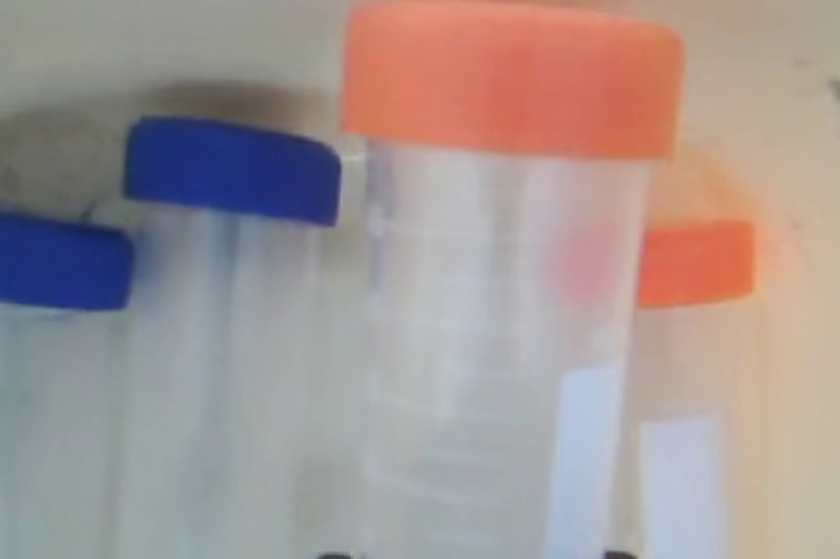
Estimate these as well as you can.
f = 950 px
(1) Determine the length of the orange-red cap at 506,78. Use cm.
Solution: 3 centimetres.
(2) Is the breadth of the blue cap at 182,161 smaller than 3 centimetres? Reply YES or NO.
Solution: YES.
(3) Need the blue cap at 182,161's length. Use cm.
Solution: 3 centimetres.
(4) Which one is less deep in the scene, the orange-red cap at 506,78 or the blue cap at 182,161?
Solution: The orange-red cap.
